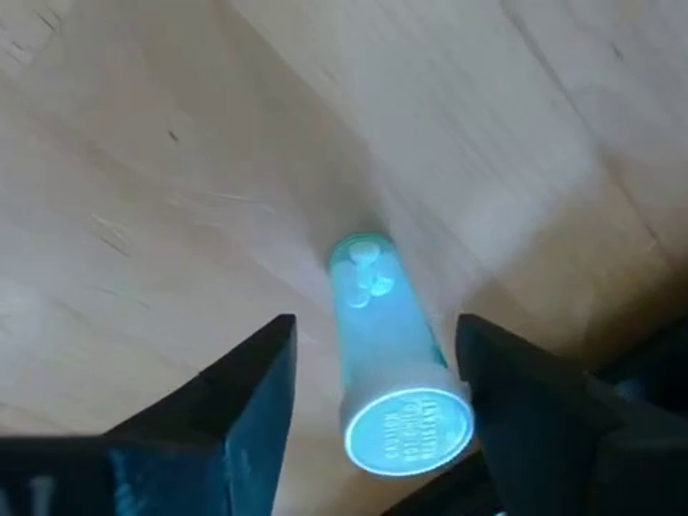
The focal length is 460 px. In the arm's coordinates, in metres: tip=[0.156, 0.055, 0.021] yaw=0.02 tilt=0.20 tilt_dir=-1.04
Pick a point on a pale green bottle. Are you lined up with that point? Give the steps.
Pale green bottle: at (387, 351)
Going straight down, the gripper lands at: (388, 331)
Gap right in the picture ≈ -0.001 m
Gap up in the picture ≈ 0.002 m
Picture right, in the arm's axes = (cos(yaw), sin(yaw)) = (cos(0.02), sin(0.02)) = (1.000, 0.020)
Picture up, in the arm's axes = (-sin(yaw), cos(yaw)) = (-0.020, 1.000)
Move = gap right × picture right + gap up × picture up = -0.001 × (1.000, 0.020) + 0.002 × (-0.020, 1.000) = (-0.001, 0.002) m
Goal = tip + move = (0.156, 0.055) + (-0.001, 0.002) = (0.155, 0.057) m
Length of the move = √((-0.001)² + 0.002²) = 0.002 m
Lined up (within 0.02 m)? 0.002 < 0.02, so yes
